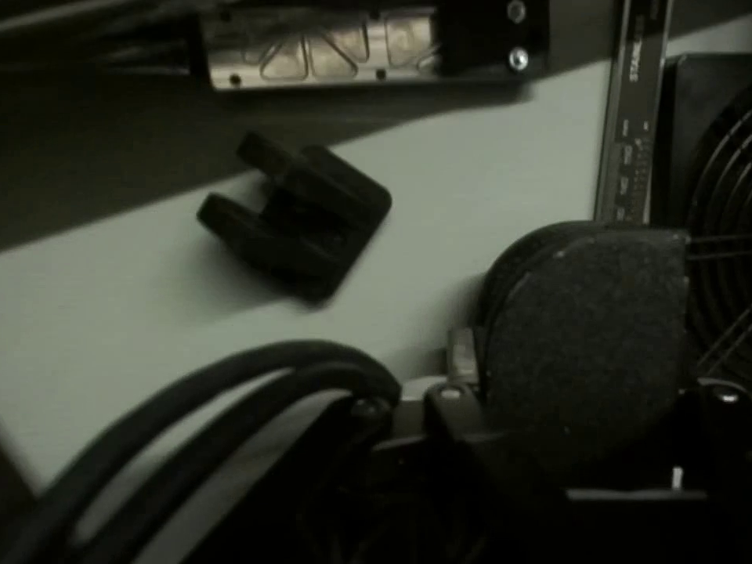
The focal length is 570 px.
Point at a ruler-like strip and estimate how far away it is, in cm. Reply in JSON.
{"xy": [634, 110], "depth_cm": 18.2}
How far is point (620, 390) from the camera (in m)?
0.134
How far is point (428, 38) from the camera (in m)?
0.162
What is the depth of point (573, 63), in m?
0.178
